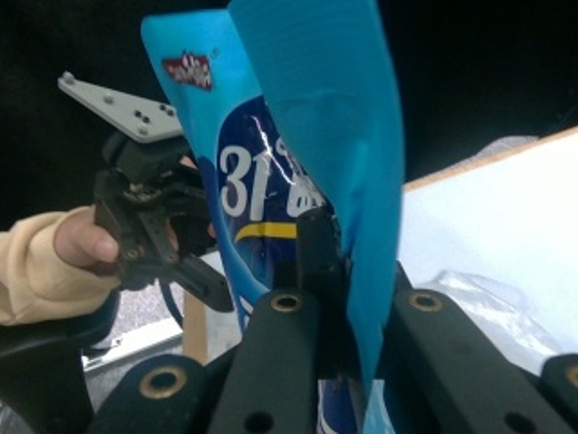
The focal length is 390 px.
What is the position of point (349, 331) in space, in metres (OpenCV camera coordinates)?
(0.013, 0.024, 0.083)

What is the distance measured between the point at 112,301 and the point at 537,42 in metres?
1.347

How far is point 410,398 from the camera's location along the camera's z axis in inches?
2.61

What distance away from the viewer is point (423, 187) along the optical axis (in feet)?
1.516

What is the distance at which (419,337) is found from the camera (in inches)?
2.48

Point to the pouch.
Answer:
[315, 136]

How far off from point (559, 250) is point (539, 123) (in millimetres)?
1215

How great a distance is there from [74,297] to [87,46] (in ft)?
2.754

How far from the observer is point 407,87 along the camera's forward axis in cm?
117.4

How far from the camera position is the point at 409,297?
74 mm

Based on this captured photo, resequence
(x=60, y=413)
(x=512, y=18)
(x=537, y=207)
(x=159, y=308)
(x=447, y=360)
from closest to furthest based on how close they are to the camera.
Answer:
(x=447, y=360) → (x=537, y=207) → (x=60, y=413) → (x=512, y=18) → (x=159, y=308)

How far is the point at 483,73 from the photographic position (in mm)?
1194

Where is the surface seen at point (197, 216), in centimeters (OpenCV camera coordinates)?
(-7.2, -0.1, 31.2)

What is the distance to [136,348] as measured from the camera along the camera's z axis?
51.60 inches

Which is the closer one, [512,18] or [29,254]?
[29,254]

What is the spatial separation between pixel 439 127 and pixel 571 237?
1006 mm

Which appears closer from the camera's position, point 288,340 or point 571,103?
point 288,340

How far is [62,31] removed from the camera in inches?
36.74
